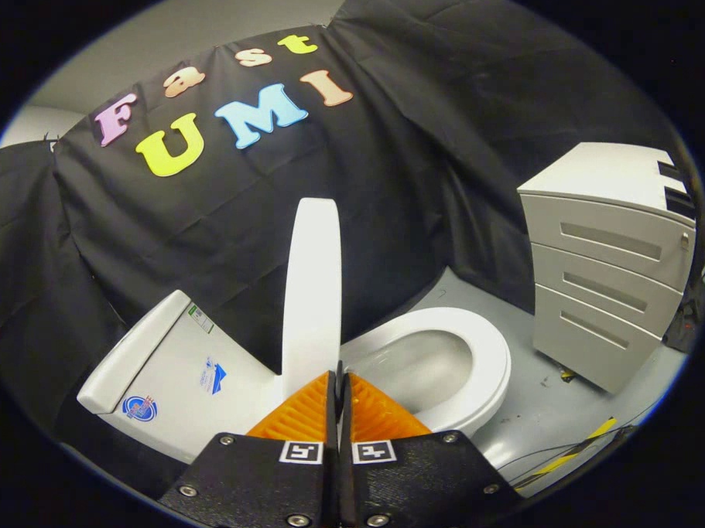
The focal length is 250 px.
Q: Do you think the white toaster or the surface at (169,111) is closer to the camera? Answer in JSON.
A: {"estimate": null}
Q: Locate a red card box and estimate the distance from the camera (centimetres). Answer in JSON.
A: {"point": null, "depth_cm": null}
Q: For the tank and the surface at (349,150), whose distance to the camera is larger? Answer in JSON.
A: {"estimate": "surface at (349,150)"}
